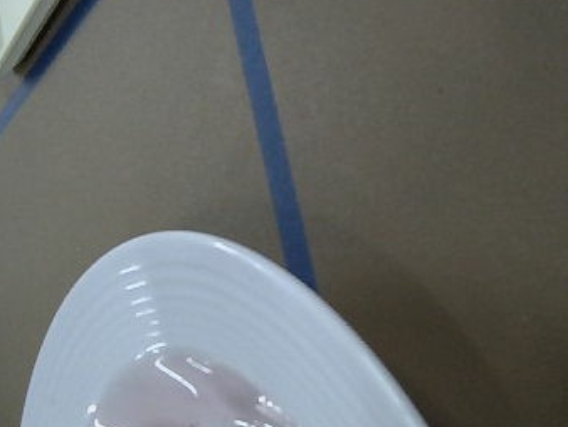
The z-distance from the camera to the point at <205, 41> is 9.6 inches.
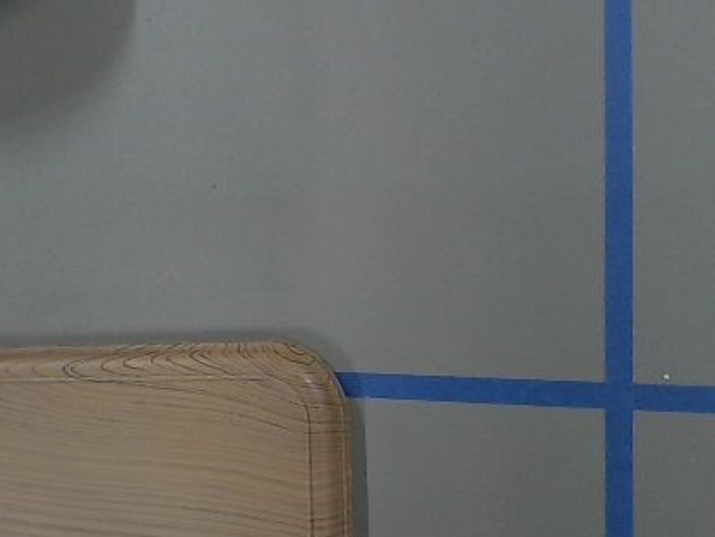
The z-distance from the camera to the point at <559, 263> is 12.5 inches.
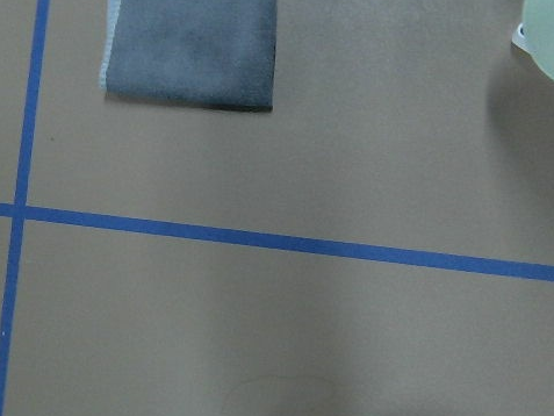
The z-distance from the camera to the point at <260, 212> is 14.9 inches.
